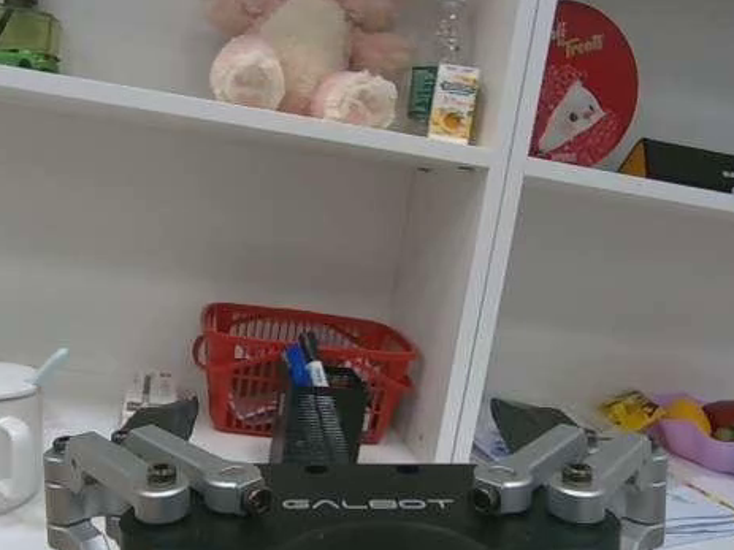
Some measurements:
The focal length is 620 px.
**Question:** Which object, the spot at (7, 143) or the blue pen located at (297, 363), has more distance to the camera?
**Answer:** spot at (7, 143)

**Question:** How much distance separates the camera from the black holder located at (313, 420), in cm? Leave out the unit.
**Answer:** 55.2

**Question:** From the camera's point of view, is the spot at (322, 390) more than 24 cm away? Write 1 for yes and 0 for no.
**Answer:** 1

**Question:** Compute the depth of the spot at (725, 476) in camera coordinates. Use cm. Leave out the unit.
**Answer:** 83.9

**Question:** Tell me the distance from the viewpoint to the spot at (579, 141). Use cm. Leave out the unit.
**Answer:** 81.5

